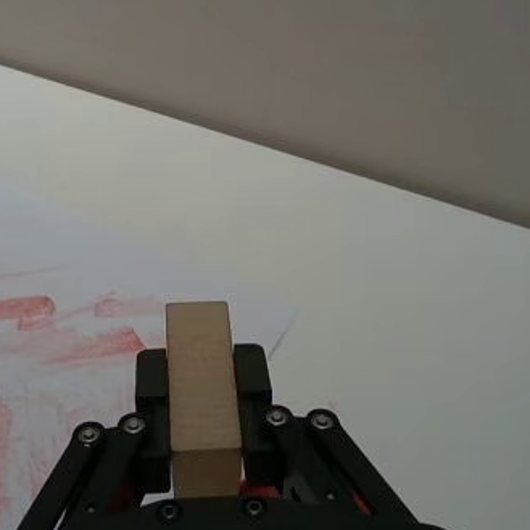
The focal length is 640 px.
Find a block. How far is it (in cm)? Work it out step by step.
Location: (200, 398)
Opposite edges: (167, 401), (239, 397)
Size in the image = sqrt((239 - 167)^2 + (401 - 397)^2) = 72 px
True size ≈ 1.7 cm
Depth = focal length * true size / size in the image = 640 * 1.7 / 72 = 15.1 cm
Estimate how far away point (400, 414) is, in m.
0.251
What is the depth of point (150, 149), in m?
0.394
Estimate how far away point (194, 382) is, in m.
0.155
